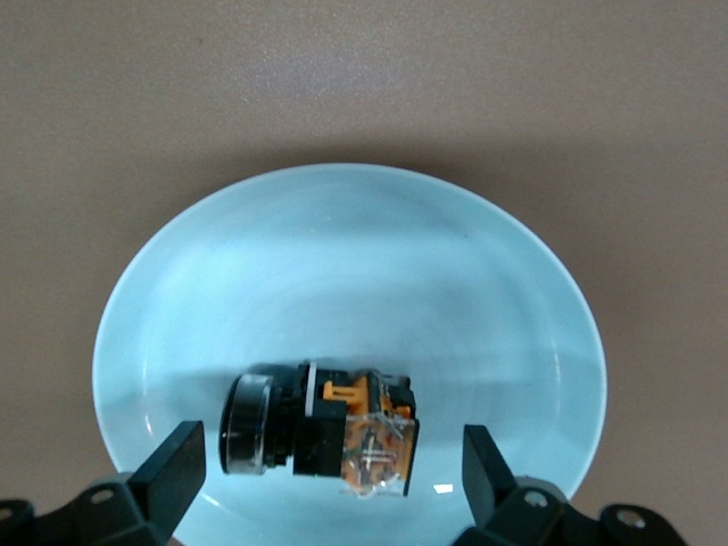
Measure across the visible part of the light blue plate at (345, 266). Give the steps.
Physical size ~ 17.4 cm
Edges: (94, 354), (602, 354)
Size in the image = 602 - 94 = 508 px
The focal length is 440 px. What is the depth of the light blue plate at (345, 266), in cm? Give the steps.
Depth = focal length * physical size / size in the image = 440 * 17.4 / 508 = 15.1 cm
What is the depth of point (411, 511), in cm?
19.4
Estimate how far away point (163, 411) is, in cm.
17.4
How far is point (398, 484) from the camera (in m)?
0.154
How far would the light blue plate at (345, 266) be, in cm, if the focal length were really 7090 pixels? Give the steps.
Depth = focal length * physical size / size in the image = 7090 * 17.4 / 508 = 242.8 cm
